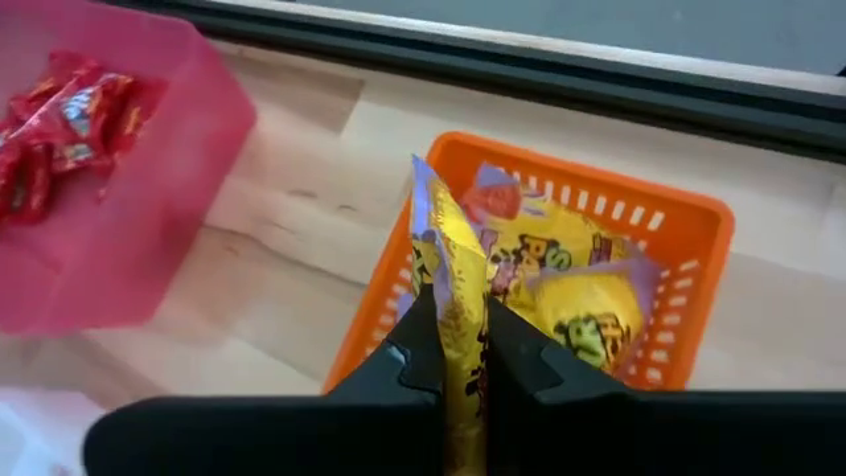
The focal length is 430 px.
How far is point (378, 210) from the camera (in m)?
0.244
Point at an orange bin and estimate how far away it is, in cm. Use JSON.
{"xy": [677, 222], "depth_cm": 15.5}
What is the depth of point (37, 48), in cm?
36.5
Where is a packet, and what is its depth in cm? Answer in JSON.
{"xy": [595, 298], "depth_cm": 14.6}
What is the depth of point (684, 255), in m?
0.159
